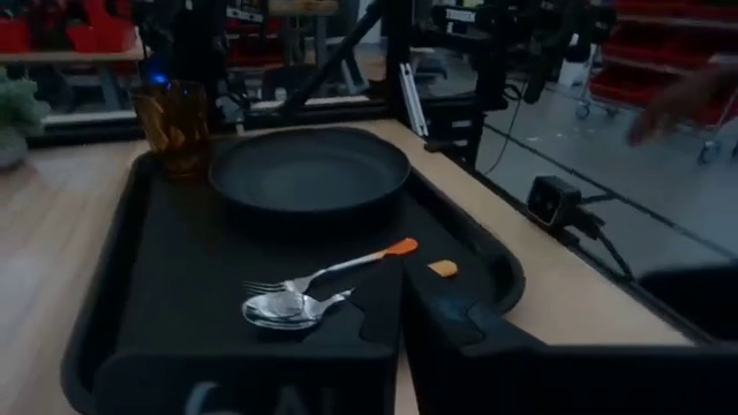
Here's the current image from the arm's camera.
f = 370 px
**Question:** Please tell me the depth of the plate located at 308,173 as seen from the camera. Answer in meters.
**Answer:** around 0.52 m

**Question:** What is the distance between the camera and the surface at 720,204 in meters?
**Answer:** around 2.09 m

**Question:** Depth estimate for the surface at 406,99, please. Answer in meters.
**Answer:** around 0.69 m

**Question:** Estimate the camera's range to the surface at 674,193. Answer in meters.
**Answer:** around 2.20 m

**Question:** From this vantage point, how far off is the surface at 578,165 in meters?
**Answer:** around 2.50 m

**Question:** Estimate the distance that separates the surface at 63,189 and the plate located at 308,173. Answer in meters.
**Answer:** around 0.31 m

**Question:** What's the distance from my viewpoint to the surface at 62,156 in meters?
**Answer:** around 0.57 m

